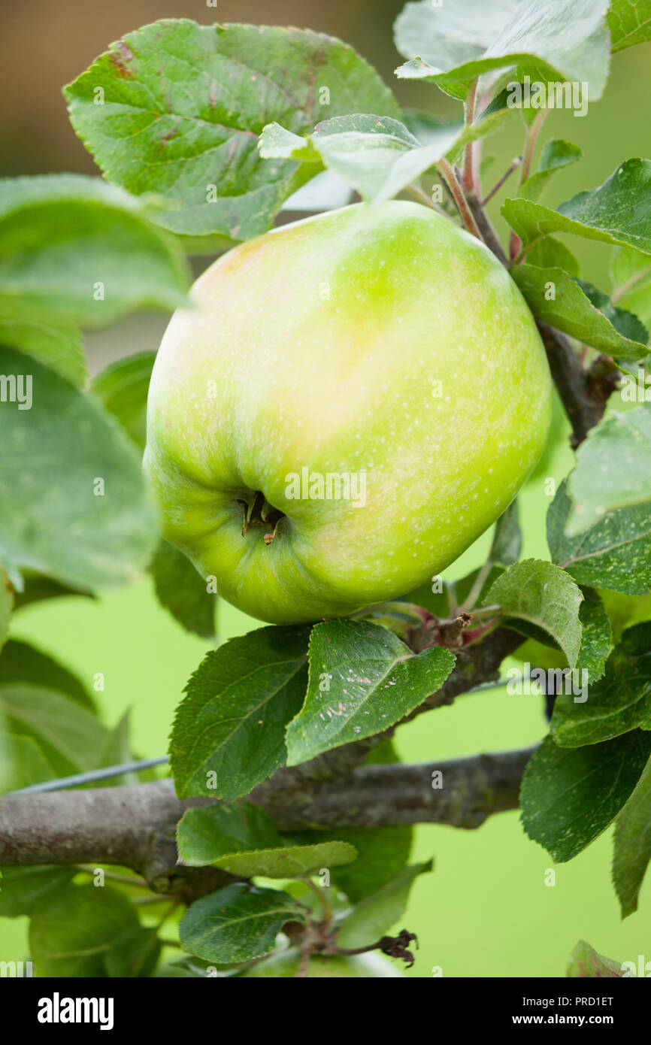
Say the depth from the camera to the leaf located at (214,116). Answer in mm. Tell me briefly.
The leaf located at (214,116) sits about 299 mm away.
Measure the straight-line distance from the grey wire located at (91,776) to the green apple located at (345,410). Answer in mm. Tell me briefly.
116 mm or so.
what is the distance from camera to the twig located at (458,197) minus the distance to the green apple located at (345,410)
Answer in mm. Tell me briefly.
Roughly 38 mm.
